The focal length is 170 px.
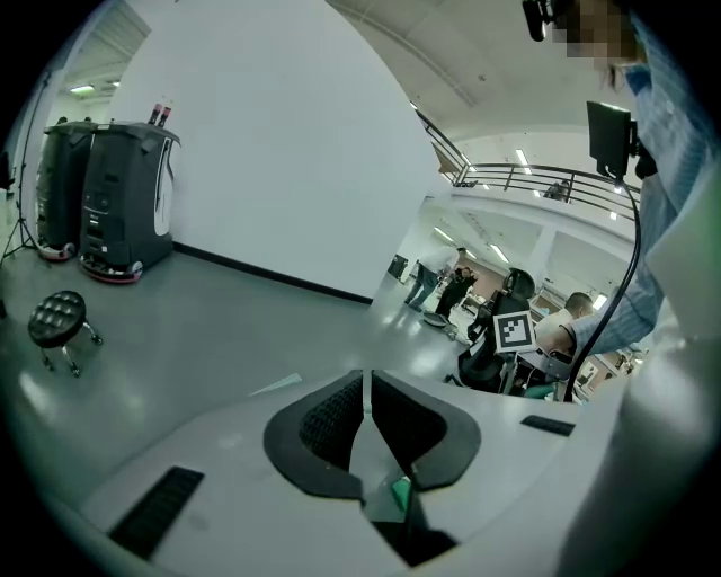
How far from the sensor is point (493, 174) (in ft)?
9.42

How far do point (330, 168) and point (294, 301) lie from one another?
51.82 inches

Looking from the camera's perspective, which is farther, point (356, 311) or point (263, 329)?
point (356, 311)

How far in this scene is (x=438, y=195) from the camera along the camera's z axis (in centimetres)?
352.2

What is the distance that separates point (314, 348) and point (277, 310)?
18.87 inches

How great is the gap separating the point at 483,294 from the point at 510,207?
14.341 feet

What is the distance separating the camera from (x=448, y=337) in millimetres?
2603

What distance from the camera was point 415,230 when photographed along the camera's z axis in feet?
16.19

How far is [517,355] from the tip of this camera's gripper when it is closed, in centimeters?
25.8

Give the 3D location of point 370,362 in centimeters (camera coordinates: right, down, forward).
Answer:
(4.3, 60.8, 130.3)

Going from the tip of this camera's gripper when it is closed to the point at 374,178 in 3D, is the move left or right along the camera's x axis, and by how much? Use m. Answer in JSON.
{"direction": "right", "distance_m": 0.092}

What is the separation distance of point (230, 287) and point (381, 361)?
4.773 feet

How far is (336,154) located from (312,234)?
2.654ft

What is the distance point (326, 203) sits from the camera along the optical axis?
1.53 metres

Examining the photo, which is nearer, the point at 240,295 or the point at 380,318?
the point at 240,295

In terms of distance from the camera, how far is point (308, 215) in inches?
60.13

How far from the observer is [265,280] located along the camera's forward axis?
5.355 ft

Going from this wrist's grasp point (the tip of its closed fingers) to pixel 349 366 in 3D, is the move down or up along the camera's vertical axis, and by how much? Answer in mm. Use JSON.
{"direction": "down", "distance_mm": 526}

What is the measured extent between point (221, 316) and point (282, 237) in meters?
0.91

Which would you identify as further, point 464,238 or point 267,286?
point 464,238

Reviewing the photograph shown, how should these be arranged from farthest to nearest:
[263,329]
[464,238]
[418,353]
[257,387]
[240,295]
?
[464,238]
[418,353]
[240,295]
[263,329]
[257,387]

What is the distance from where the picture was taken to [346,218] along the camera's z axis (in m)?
1.67

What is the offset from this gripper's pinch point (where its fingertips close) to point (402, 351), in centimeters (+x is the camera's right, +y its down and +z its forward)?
(38.4, 60.8, 156.1)

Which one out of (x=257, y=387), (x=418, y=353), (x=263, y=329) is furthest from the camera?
(x=418, y=353)

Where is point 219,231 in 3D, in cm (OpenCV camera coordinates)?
(-138.2, -52.8, 128.1)

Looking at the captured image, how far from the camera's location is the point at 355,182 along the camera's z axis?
1.53m

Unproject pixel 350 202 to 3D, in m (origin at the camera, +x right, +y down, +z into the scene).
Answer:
(-0.140, -0.860, 1.611)
